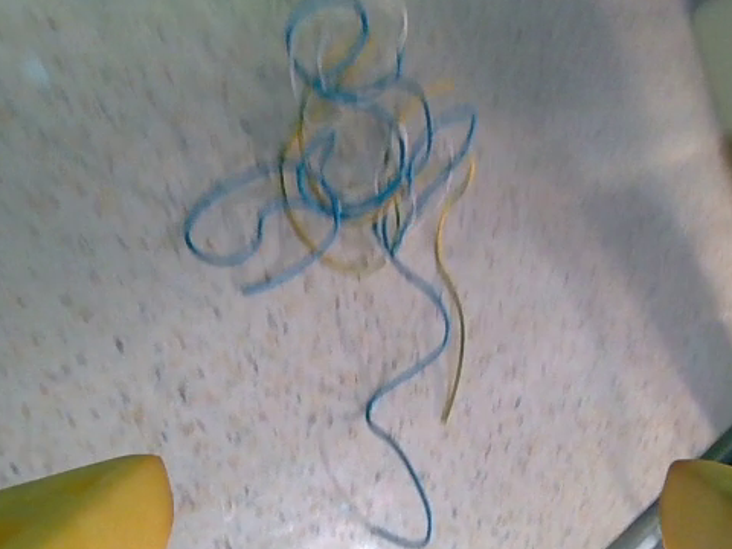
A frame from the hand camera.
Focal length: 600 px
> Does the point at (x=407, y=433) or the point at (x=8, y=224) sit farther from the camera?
The point at (x=407, y=433).
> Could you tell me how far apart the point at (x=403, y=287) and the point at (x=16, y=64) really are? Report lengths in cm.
16.6 centimeters.
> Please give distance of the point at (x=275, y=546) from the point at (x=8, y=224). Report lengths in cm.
14.3 centimeters.
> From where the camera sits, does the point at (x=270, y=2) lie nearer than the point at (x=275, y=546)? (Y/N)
N.
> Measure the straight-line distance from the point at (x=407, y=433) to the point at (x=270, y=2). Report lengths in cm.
19.5 centimeters.
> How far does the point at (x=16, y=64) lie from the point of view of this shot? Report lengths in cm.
20.0 centimeters.
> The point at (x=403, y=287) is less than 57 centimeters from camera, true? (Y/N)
Y.
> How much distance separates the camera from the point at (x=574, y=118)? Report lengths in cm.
35.8 centimeters.
